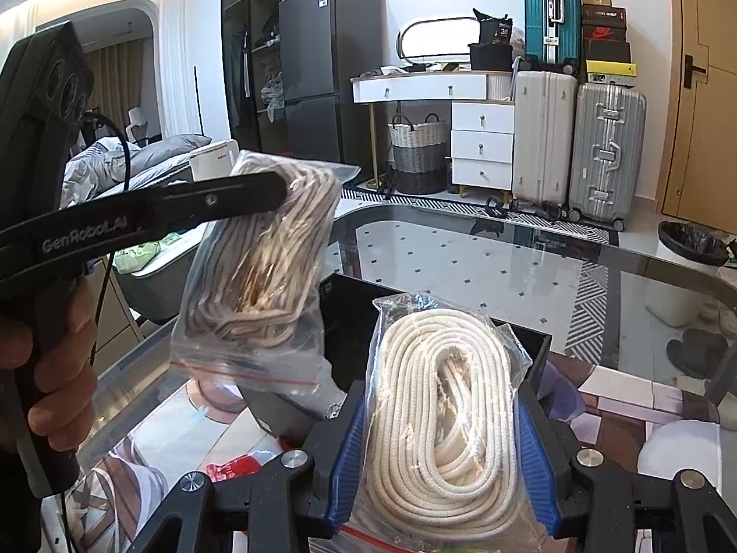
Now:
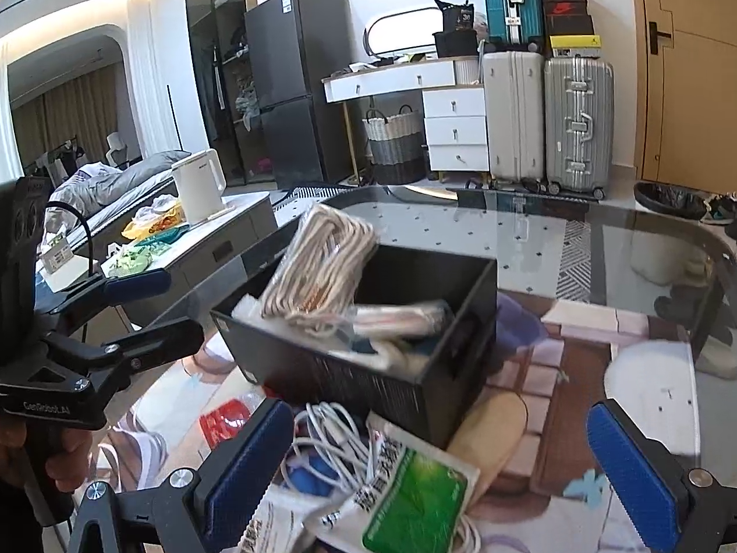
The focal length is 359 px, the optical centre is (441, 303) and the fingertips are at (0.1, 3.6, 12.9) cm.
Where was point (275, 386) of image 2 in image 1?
[292, 440]
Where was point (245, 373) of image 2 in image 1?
[257, 418]
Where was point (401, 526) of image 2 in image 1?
out of view
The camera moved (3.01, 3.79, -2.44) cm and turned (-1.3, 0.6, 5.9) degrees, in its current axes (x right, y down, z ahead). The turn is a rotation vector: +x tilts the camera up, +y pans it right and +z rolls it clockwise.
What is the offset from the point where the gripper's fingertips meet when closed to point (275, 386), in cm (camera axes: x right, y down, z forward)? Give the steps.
Match in image 1: (292, 440)
Lens distortion: too large to triangulate
Depth by eye ≈ 23.4 cm
Right of the camera ≈ -12.1 cm
Down from the camera ≈ 6.0 cm
From the fingertips = (right, down, depth) − fingertips = (-12.1, 6.0, 23.4) − (0.1, 3.6, 12.9) = (-12.2, 2.4, 10.5) cm
If I closed now, would that point be between the fingertips? no
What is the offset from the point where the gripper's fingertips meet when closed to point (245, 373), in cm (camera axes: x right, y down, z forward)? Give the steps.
Match in image 1: (257, 418)
Lens distortion: too large to triangulate
Depth by eye ≈ 25.2 cm
Right of the camera ≈ -15.8 cm
Down from the camera ≈ 5.6 cm
From the fingertips = (right, down, depth) − fingertips = (-15.8, 5.6, 25.2) − (0.1, 3.6, 12.9) = (-15.9, 2.0, 12.3) cm
If I closed now, would that point be between the fingertips? no
